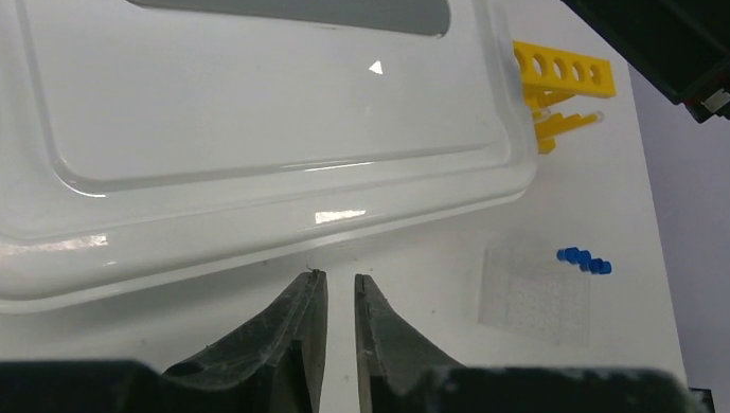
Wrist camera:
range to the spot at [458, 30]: 0.26m
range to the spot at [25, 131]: 0.13m
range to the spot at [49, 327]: 0.25m
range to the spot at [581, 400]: 0.03m
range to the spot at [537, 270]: 0.51m
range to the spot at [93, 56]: 0.15m
